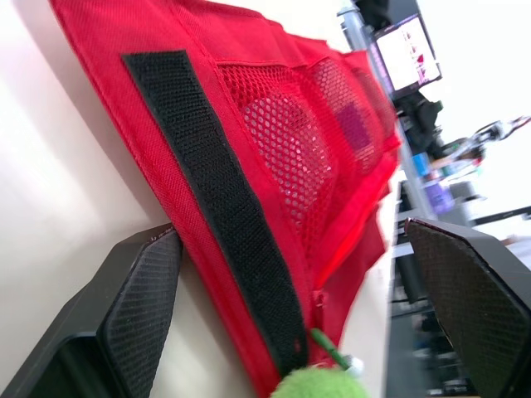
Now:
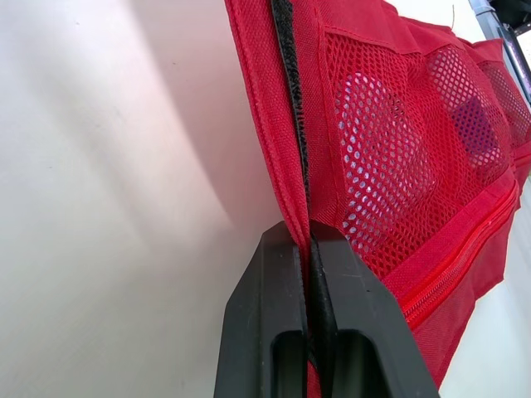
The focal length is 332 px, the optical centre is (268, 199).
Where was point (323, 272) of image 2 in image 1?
on the gripper
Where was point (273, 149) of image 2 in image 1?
moved
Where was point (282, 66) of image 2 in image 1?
moved
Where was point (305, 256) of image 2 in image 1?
moved
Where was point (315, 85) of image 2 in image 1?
moved
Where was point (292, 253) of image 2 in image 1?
on the gripper
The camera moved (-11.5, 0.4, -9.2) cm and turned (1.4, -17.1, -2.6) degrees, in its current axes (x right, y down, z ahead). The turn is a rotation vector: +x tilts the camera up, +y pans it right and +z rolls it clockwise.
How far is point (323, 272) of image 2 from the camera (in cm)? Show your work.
In image 1: it moves with the camera, so can't triangulate
Depth ≈ 6.8 cm
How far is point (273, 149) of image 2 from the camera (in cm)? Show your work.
In image 1: it moved, so can't triangulate
Depth ≈ 7.6 cm
